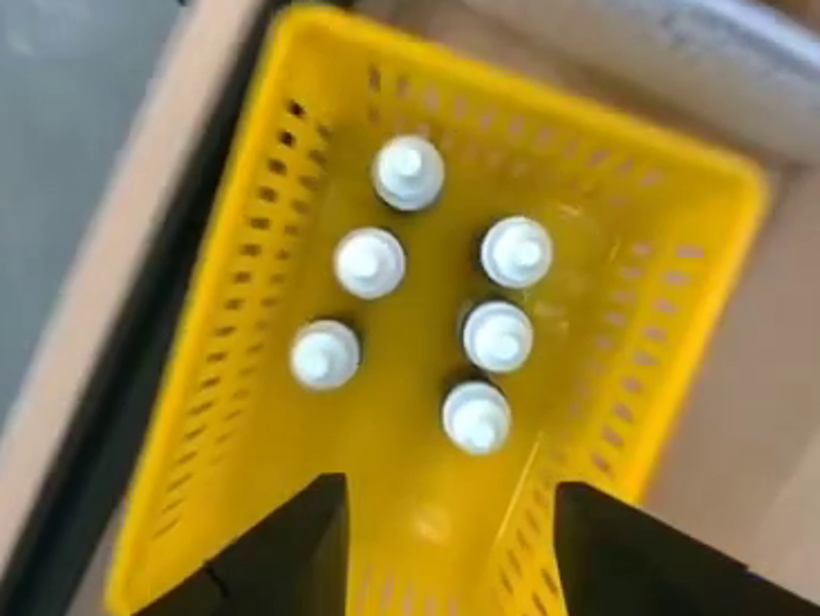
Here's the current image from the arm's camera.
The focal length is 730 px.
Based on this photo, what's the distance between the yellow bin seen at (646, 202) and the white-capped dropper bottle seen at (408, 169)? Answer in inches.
approx 2.5 in

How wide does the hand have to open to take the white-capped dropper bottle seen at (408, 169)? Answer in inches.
Best guess: 0.7 in.

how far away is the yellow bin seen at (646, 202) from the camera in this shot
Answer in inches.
Estimated at 7.4 in.

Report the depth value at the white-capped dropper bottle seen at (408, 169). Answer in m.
Looks like 0.172 m.

